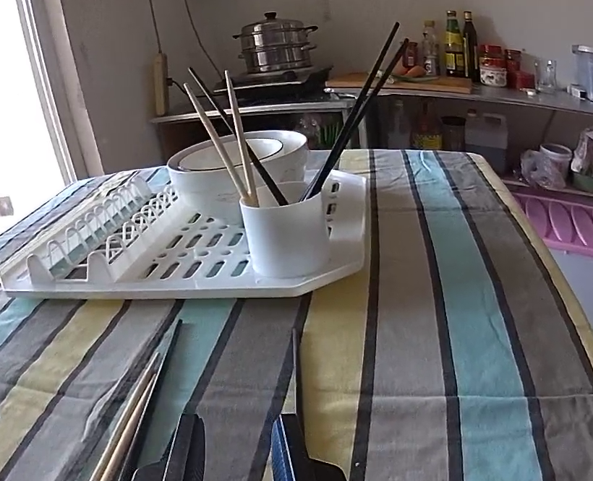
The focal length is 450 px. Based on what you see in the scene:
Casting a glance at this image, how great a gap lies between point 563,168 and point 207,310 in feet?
4.893

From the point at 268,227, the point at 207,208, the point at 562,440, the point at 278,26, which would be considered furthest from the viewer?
the point at 278,26

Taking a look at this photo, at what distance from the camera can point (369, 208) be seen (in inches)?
19.21

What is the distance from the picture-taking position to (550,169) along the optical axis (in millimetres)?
1376

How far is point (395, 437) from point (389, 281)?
0.159m

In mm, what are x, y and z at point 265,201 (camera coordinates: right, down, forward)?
(-26, -33, 383)

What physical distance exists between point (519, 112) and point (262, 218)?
59.18 inches

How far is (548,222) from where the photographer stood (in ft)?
4.249

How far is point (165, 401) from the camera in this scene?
254 millimetres

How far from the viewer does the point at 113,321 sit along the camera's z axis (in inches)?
13.46

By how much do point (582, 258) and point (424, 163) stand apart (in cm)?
86.5

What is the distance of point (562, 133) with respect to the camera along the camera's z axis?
4.766ft

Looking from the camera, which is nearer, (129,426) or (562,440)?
(562,440)

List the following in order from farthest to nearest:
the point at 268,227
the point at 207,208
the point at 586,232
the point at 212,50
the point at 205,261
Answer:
the point at 212,50 → the point at 586,232 → the point at 207,208 → the point at 205,261 → the point at 268,227

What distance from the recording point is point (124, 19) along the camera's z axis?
1.338 m

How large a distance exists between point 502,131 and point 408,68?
38.9 cm

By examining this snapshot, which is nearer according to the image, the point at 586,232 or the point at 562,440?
the point at 562,440

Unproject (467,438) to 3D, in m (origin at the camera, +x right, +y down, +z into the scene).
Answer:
(0.096, 0.101, 0.210)

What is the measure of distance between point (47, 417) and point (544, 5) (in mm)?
1802

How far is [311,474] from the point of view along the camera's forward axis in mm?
87

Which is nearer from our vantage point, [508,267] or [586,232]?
[508,267]

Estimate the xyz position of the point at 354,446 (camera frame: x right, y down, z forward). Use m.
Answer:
(0.033, 0.106, 0.215)

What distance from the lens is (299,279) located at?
34.9 centimetres
